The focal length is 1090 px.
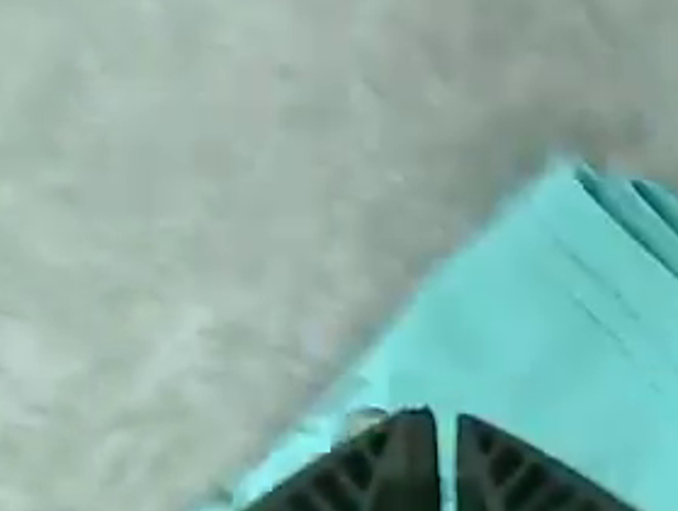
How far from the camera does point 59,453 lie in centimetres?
27.2

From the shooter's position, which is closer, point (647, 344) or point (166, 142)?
point (647, 344)

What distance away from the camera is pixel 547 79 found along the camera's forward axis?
25.7 centimetres

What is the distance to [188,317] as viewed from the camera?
0.271 metres

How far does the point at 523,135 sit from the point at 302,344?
0.072 meters

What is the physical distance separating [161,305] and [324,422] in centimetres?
5.0

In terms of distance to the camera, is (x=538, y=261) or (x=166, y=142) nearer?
(x=538, y=261)

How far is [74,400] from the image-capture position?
0.274 m

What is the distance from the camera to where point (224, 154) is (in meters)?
0.276

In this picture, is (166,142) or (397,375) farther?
(166,142)

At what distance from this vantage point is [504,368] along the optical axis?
246 mm

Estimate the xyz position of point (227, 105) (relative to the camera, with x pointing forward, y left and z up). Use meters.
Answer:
(0.279, 0.027, 0.037)

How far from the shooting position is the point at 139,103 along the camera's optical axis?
0.937ft

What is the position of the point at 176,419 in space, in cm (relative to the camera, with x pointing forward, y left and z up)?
(26.6, 3.8, -3.9)

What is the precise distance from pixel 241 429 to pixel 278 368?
0.016m

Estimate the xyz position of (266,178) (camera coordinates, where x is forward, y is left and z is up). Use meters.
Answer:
(0.272, 0.017, 0.019)

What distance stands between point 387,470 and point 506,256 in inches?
5.30

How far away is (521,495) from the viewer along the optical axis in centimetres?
11.7

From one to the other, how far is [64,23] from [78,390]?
0.095m

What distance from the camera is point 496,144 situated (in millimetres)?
257

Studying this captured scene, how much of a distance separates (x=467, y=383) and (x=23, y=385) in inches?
4.27
